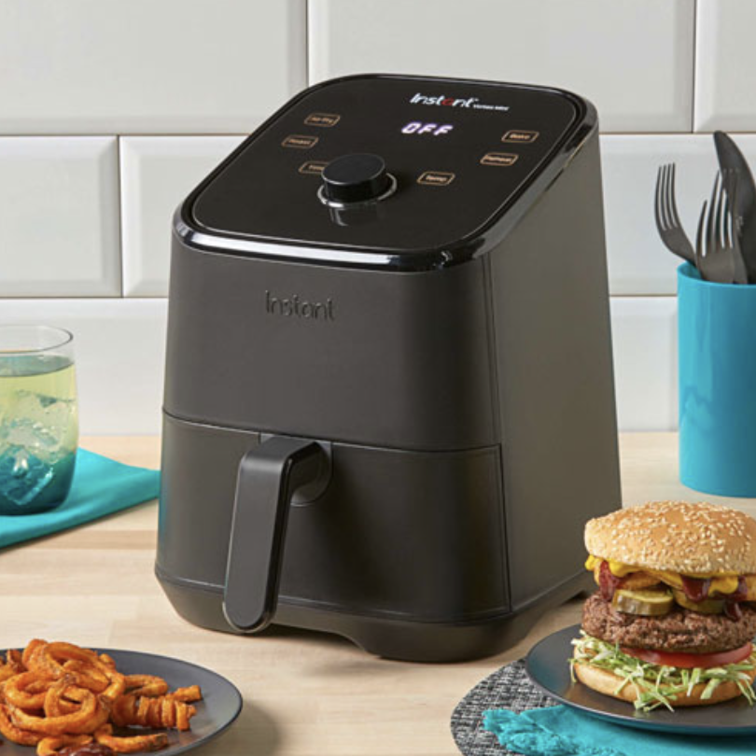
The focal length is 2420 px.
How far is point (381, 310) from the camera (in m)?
1.162
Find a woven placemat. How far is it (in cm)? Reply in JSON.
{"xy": [494, 697], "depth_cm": 113.9}
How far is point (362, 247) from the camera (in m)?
1.164
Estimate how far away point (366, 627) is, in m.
1.193
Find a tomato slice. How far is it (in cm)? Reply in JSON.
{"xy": [691, 657], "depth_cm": 112.0}
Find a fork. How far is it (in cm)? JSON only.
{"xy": [720, 235], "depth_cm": 145.0}
